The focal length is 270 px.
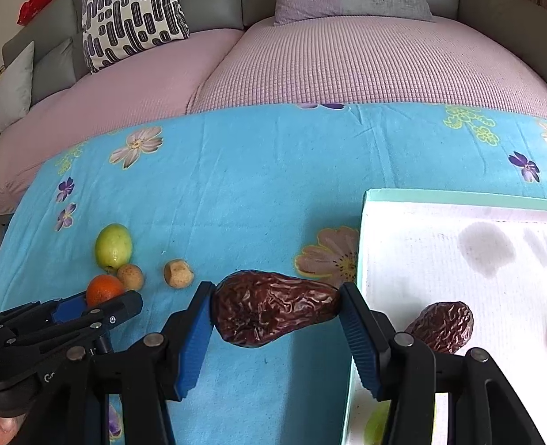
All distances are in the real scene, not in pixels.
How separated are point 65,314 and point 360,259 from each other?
21.9 cm

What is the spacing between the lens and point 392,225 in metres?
0.202

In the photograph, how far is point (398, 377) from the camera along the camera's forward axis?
0.062 m

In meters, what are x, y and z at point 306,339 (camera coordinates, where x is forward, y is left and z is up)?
(0.171, -0.022, -0.079)

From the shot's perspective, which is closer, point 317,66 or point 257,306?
point 257,306

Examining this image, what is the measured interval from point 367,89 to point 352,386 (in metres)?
0.362

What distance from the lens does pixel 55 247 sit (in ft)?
0.857

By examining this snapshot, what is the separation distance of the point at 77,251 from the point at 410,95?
47.5 cm

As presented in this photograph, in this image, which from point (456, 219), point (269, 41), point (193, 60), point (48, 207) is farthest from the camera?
point (193, 60)

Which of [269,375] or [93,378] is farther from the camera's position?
[269,375]

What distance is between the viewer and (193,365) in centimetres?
7.6

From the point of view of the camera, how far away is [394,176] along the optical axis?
9.09 inches

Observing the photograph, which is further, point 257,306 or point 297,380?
point 297,380

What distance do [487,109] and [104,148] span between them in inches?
22.28

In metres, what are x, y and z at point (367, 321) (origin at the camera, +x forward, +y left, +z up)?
(0.084, -0.032, -0.034)

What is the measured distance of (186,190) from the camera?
26.8cm

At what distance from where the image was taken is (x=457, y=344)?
0.120 m

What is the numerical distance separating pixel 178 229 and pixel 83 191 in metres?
0.189

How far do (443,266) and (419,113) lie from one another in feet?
0.658

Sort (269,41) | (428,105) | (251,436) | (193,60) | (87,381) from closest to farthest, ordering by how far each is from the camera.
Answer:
1. (87,381)
2. (251,436)
3. (428,105)
4. (269,41)
5. (193,60)

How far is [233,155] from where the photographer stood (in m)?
0.282

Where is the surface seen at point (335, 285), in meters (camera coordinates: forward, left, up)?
(0.190, -0.045, -0.045)

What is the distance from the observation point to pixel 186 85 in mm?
475
